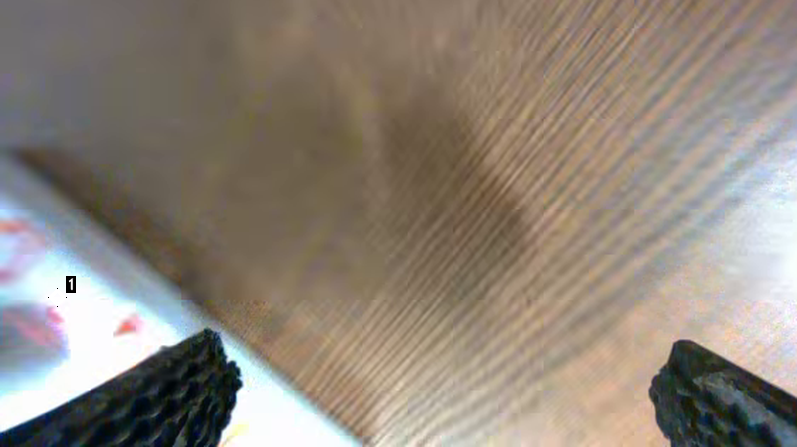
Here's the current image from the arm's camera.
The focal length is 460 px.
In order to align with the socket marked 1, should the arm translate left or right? left
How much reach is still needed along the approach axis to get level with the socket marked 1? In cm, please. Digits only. 6
